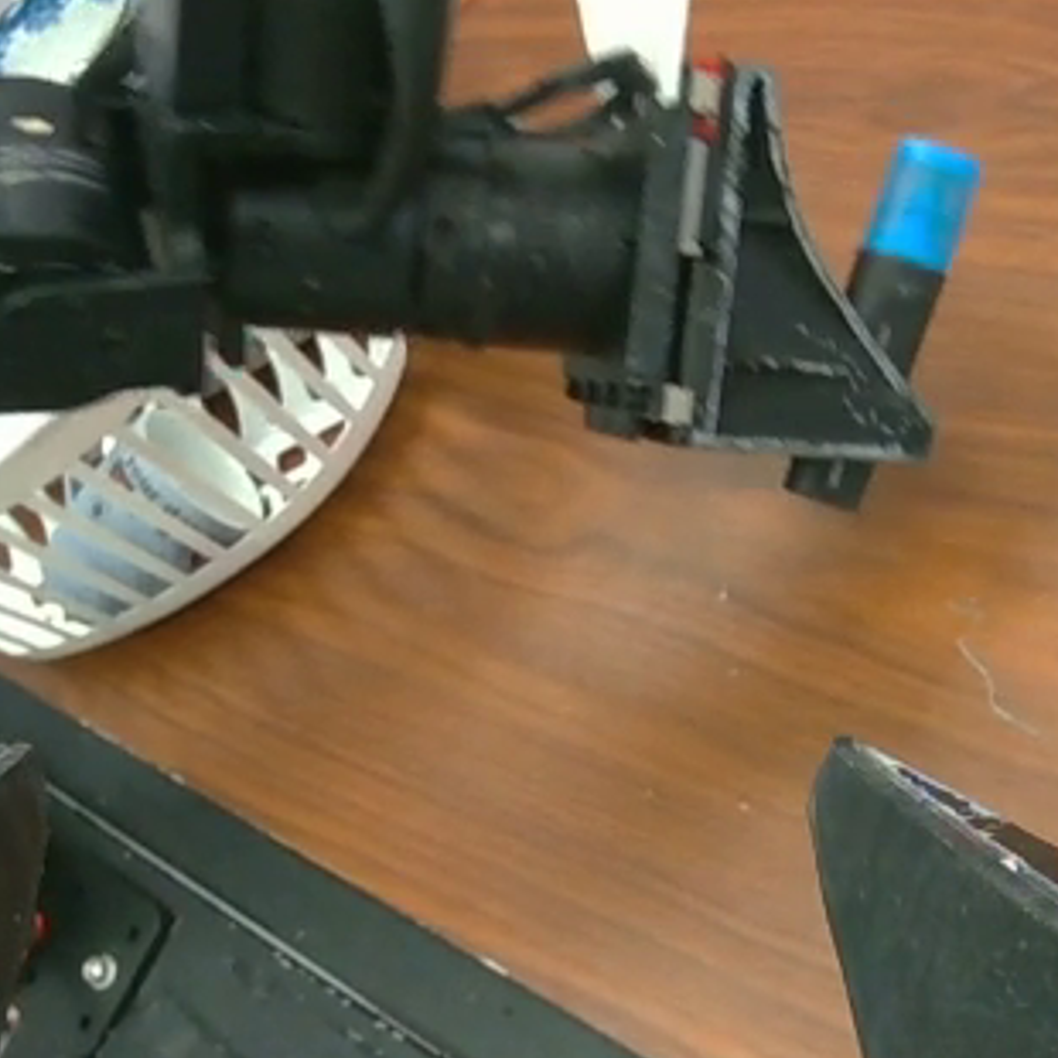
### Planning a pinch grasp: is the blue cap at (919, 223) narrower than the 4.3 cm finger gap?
Yes

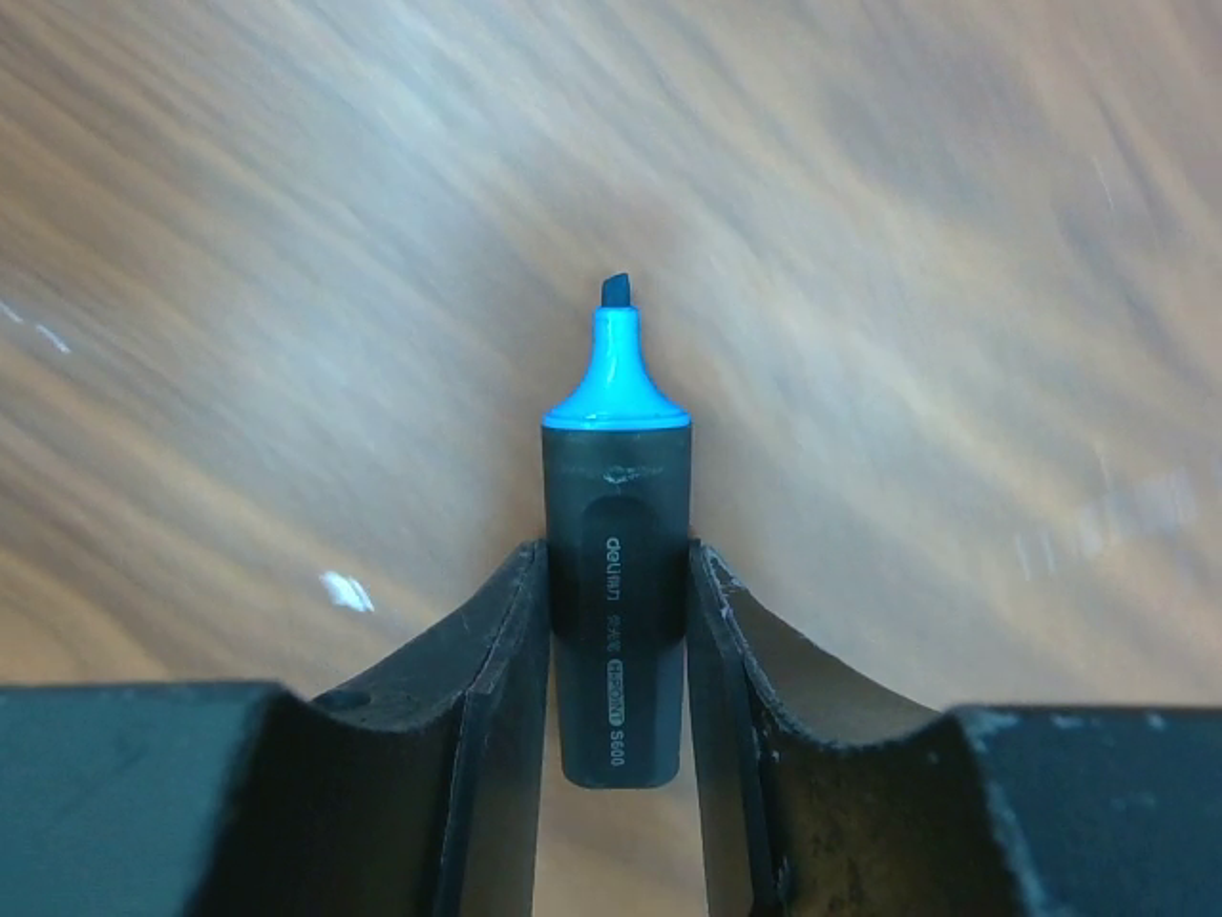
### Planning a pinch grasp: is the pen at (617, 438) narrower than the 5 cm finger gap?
Yes

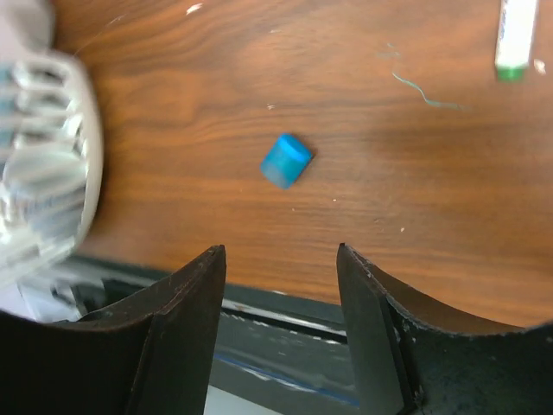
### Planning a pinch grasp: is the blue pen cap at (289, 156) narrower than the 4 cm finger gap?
Yes

